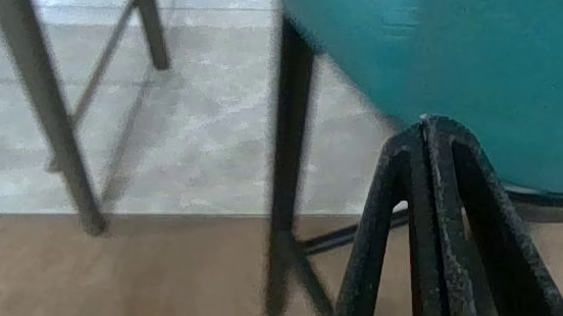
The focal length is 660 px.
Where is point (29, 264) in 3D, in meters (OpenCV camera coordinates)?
(-0.350, 0.151, 0.986)

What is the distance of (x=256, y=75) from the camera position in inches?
50.72

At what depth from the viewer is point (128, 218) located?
1036 millimetres

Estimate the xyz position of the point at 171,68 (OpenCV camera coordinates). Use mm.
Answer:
(-206, -172, 1322)

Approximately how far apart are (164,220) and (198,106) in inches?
10.85

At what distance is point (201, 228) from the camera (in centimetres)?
101.2

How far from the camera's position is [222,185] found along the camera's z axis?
107.4cm

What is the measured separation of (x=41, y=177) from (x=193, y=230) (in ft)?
0.92

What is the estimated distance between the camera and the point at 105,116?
4.004ft

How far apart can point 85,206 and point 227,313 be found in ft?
0.84

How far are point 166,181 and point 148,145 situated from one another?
0.324 feet

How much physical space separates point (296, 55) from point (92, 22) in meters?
0.99

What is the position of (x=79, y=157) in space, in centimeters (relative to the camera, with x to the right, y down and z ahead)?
(-26.8, 0.0, 93.7)

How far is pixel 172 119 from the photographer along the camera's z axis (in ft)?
3.96

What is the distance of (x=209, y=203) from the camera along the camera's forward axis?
104.9cm

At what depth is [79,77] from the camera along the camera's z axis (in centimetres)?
131.6

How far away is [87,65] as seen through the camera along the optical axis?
134.2cm
